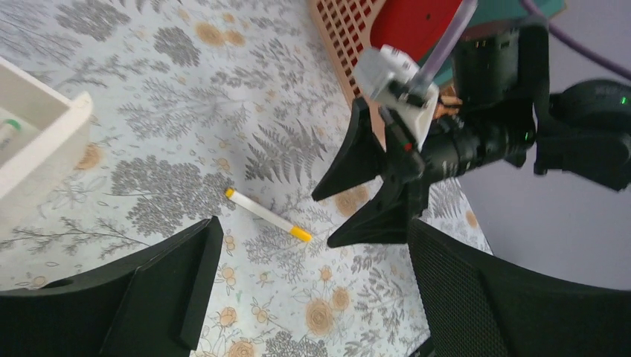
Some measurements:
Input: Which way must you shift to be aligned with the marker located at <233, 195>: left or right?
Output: Left.
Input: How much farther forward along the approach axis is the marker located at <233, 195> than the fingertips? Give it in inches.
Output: Around 5.7 inches.
